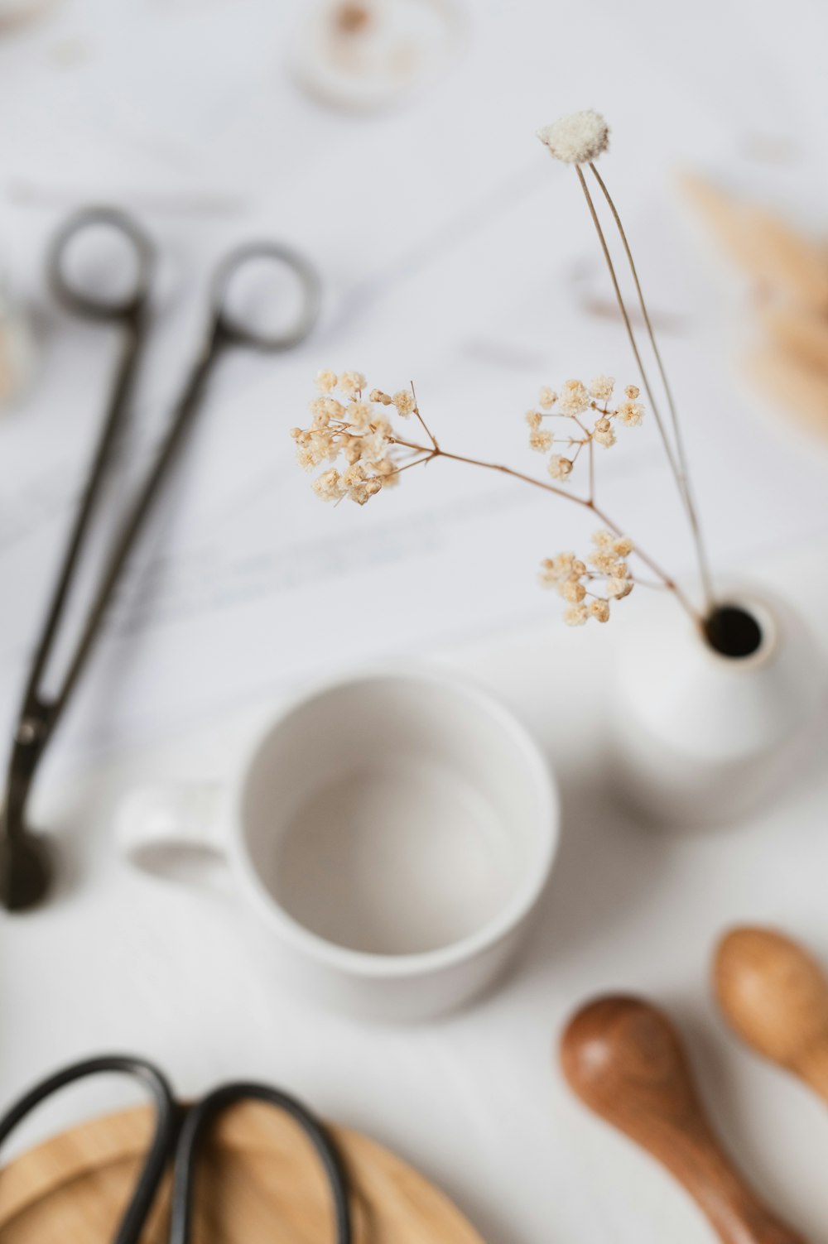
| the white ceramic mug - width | 9 centimeters. |
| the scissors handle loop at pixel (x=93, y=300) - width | 3 centimeters. |
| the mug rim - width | 7 centimeters. |
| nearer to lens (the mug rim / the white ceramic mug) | The mug rim. |
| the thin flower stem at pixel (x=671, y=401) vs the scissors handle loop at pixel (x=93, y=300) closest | The thin flower stem. |
